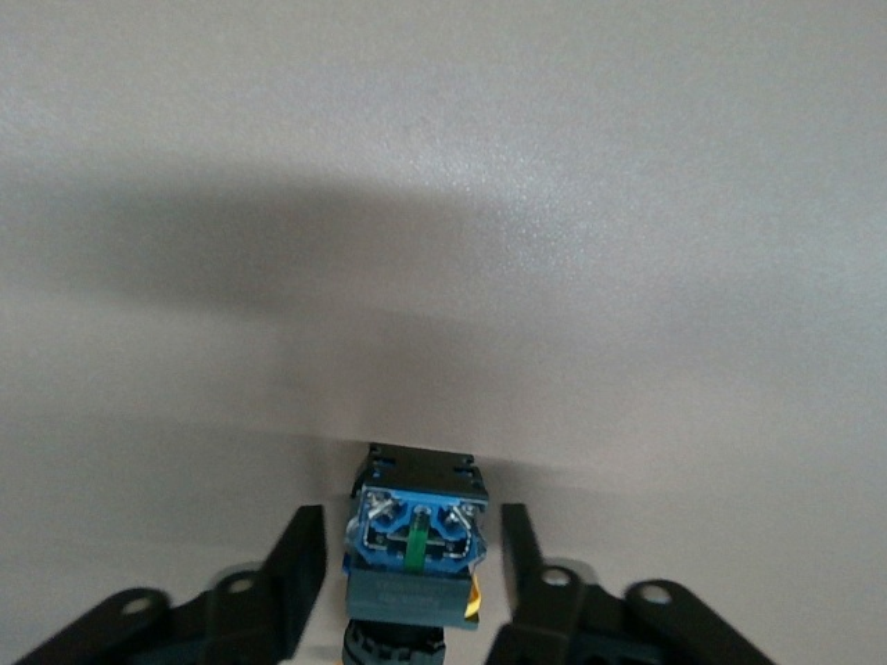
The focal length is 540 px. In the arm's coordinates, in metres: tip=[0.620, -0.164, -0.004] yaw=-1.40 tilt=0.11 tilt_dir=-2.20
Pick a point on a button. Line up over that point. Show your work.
Button: at (415, 534)
Spot straight below the gripper: (411, 529)
Gap right in the picture ≈ 0.000 m
Gap up in the picture ≈ 0.014 m
Picture right, in the arm's axes = (cos(yaw), sin(yaw)) = (cos(-1.40), sin(-1.40)) = (0.170, -0.985)
Picture up, in the arm's axes = (-sin(yaw), cos(yaw)) = (0.985, 0.170)
Move = gap right × picture right + gap up × picture up = 0.000 × (0.170, -0.985) + 0.014 × (0.985, 0.170) = (0.014, 0.002) m
New position = tip + move = (0.620, -0.164) + (0.014, 0.002) = (0.634, -0.162) m
Length of the move = √(0.014² + 0.002²) = 0.014 m
Lined up to begin with (within 0.02 m)? 0.014 < 0.02, so yes
